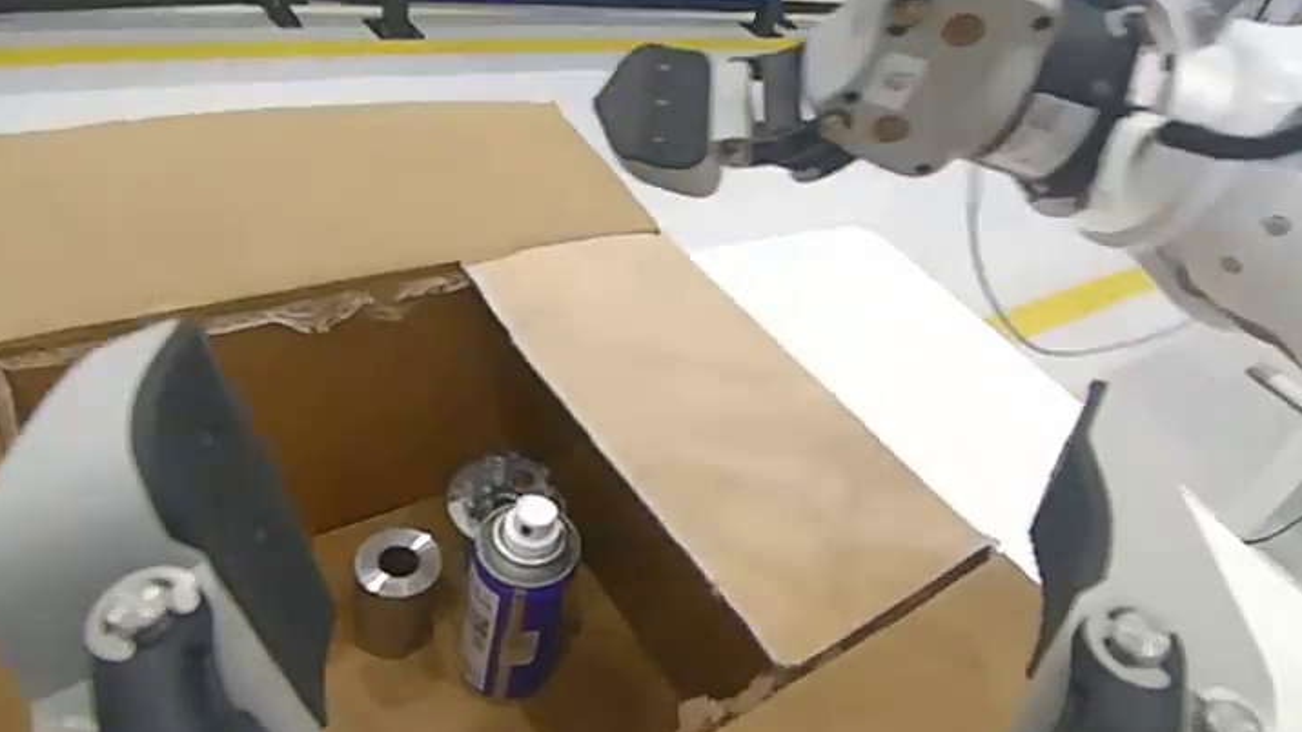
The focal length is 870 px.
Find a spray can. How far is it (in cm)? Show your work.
Pixel: (523, 558)
Edges: (466, 587), (563, 605)
Apparent size = sqrt((563 - 466)**2 + (605 - 587)**2) = 99 px
Physical size ~ 4.1 cm
Distance = focal length * physical size / apparent size = 870 * 4.1 / 99 = 36.0 cm
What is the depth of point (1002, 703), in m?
0.286
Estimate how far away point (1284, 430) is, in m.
2.006
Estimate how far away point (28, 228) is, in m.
0.334
